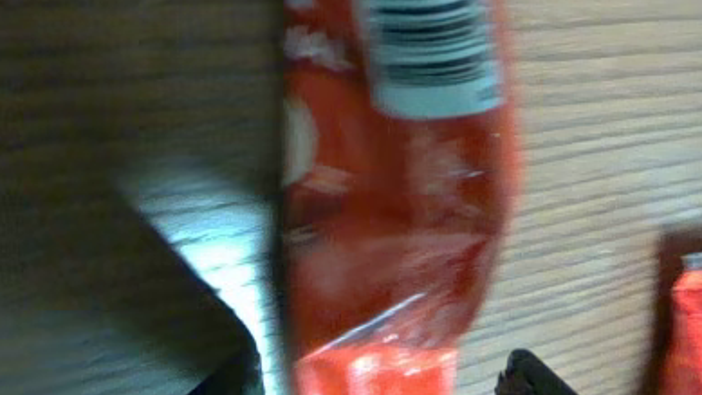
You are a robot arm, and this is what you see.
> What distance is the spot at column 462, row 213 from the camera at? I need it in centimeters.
7.3 cm
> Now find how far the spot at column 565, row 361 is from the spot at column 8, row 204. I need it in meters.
0.117 m
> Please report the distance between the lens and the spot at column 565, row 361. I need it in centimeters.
13.5 cm
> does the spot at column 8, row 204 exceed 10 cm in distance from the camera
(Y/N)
N
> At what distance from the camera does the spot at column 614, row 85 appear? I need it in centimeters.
10.4 cm
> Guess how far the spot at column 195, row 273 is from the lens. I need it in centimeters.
8.6 cm
